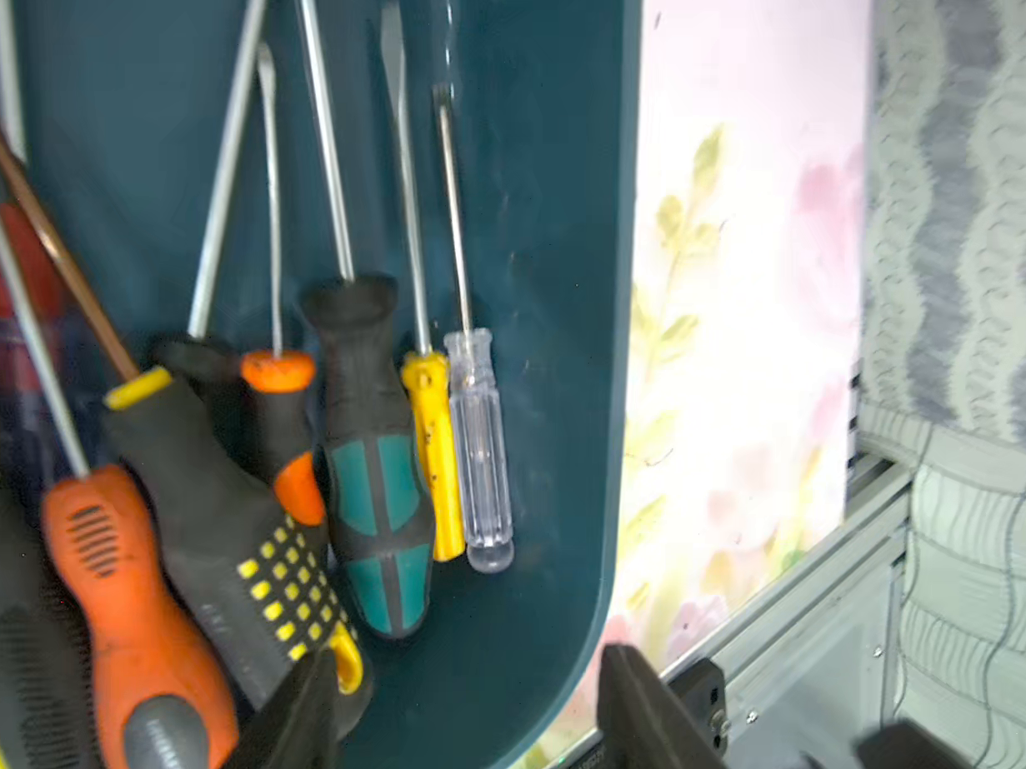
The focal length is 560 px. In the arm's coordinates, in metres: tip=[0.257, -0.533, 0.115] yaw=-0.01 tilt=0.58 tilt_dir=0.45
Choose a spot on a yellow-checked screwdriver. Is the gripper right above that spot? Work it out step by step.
Yellow-checked screwdriver: at (242, 533)
Spot straight below the gripper: (335, 499)
Gap right in the picture ≈ -0.027 m
Gap up in the picture ≈ 0.004 m
Picture right, in the arm's axes = (cos(yaw), sin(yaw)) = (cos(-0.01), sin(-0.01)) = (1.000, -0.010)
Picture up, in the arm's axes = (-sin(yaw), cos(yaw)) = (0.010, 1.000)
Move = gap right × picture right + gap up × picture up = -0.027 × (1.000, -0.010) + 0.004 × (0.010, 1.000) = (-0.027, 0.004) m
New position = tip + move = (0.257, -0.533) + (-0.027, 0.004) = (0.230, -0.529) m
Distance to move = √((-0.027)² + 0.004²) = 0.027 m
Lined up (within 0.02 m)? 0.027 ≥ 0.02, so no
